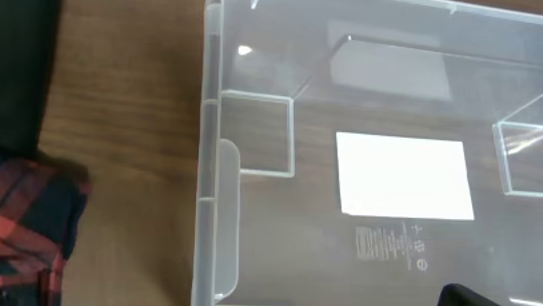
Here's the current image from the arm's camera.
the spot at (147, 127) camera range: 0.340 metres
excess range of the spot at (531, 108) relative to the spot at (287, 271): 0.082 metres
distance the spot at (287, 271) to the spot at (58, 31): 0.270 metres
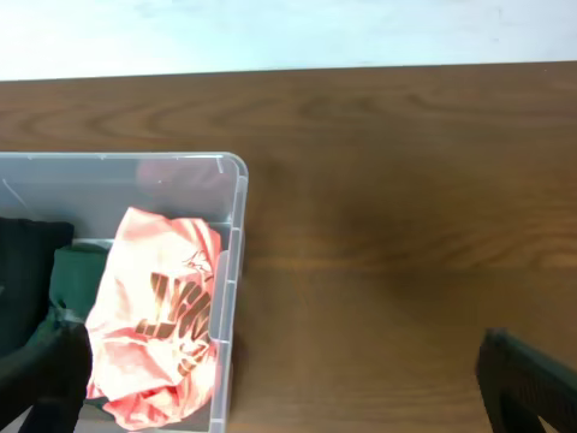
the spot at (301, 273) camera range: 0.476 metres
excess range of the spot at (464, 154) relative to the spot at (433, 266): 0.074 metres
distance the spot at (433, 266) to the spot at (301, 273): 0.160 metres
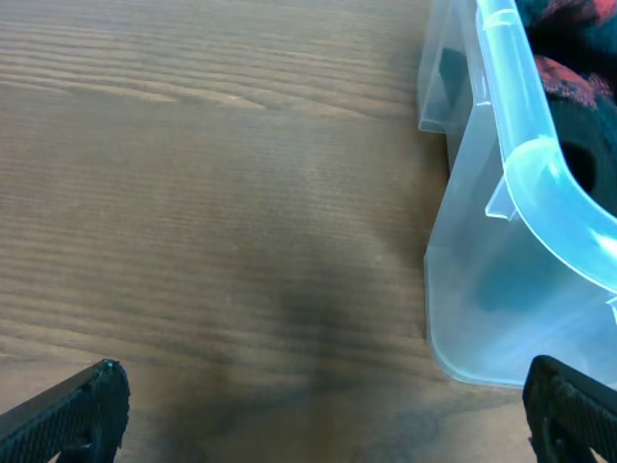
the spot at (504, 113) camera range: 0.104 metres
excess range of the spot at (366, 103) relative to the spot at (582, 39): 0.147 metres
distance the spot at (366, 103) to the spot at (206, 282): 0.176 metres
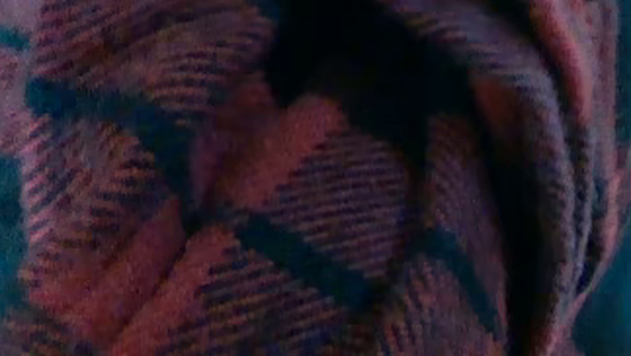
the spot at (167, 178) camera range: 0.070 metres
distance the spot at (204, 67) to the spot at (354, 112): 0.017 metres
